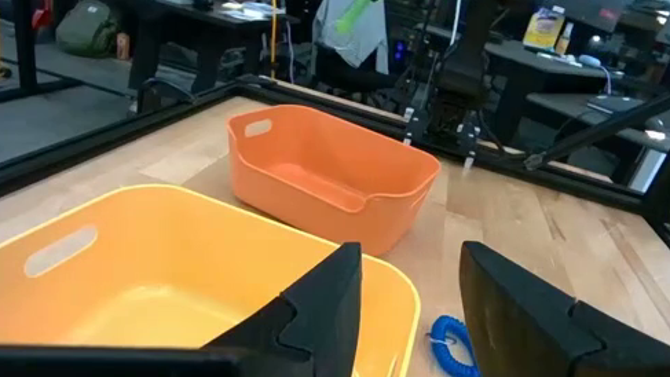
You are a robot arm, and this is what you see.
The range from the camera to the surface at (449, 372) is 31 cm.
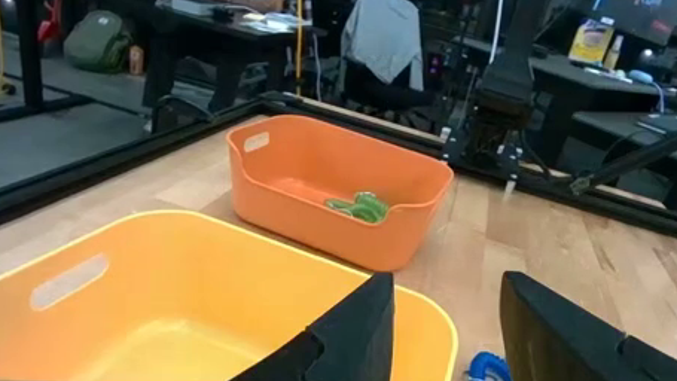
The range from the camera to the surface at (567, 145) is 117 cm.
